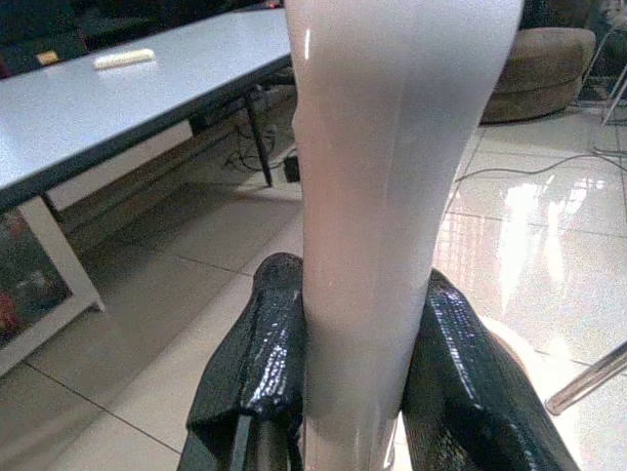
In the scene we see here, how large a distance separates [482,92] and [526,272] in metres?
1.161

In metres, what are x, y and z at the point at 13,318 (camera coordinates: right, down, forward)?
(-0.737, 0.204, 1.023)

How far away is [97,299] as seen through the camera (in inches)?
46.30

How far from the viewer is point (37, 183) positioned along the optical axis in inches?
16.83

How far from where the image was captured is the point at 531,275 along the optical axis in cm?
107.8

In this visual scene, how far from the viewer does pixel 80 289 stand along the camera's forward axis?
3.730ft

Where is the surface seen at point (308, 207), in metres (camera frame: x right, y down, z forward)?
(-0.001, -0.004, 0.061)

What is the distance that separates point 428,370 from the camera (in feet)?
0.215

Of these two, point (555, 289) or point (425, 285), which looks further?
point (555, 289)

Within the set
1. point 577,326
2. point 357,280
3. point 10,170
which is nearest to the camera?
point 357,280

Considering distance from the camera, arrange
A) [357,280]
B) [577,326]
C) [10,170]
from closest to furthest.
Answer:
[357,280], [10,170], [577,326]

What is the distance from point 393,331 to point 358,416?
2.1 centimetres

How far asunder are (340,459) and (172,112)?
537 mm

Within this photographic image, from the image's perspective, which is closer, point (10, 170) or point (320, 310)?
point (320, 310)

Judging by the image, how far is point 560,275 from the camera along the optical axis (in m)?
1.063

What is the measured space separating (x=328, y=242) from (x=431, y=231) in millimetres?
17

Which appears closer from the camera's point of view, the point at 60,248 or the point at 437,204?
the point at 437,204

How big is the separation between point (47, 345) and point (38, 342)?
40 millimetres

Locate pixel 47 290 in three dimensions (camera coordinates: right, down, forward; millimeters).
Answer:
(-689, 143, 1078)

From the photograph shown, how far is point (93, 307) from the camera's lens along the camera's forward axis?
119.6 cm

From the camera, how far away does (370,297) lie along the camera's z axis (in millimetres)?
63

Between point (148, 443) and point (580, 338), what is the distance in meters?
0.941

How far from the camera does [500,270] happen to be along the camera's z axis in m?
1.107
